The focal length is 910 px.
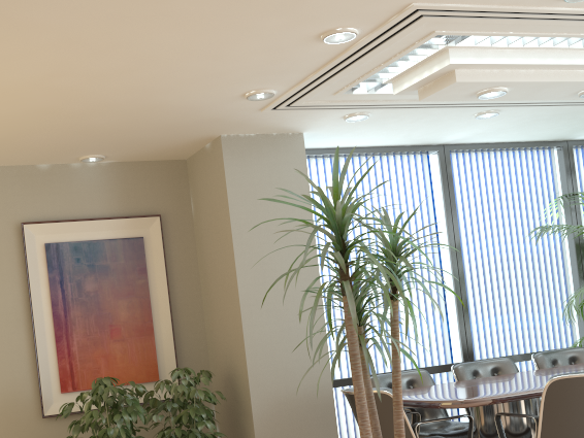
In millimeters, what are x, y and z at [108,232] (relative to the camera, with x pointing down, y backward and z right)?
(121, -8300, -1681)

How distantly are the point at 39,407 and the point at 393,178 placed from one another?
13.8 ft

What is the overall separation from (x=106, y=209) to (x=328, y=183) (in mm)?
2233

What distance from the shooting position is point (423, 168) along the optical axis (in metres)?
9.74

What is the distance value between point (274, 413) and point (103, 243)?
2.21 meters

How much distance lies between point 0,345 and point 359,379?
4798 millimetres

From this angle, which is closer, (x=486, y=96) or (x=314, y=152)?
(x=486, y=96)

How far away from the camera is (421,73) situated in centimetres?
661

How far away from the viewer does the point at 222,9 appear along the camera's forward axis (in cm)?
502

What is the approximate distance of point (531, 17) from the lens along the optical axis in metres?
5.83

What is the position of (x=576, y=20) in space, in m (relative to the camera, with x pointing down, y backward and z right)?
(-1.23, -6.04, 1.78)

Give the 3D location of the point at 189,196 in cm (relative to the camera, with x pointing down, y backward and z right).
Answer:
(-21, -872, -98)

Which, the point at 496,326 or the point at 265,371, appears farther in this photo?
the point at 496,326

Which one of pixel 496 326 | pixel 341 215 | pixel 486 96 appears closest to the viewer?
pixel 341 215

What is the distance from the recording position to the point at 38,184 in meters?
8.12

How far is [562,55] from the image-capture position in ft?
22.1

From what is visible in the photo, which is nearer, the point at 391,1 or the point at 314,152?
the point at 391,1

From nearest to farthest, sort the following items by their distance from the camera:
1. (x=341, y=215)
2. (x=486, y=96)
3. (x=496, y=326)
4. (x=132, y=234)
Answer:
1. (x=341, y=215)
2. (x=486, y=96)
3. (x=132, y=234)
4. (x=496, y=326)

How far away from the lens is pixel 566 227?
9.51m

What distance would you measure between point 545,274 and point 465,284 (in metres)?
1.05

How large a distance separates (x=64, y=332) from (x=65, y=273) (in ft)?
1.74

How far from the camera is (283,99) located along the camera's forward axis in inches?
275

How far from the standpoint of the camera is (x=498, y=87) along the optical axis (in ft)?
22.2
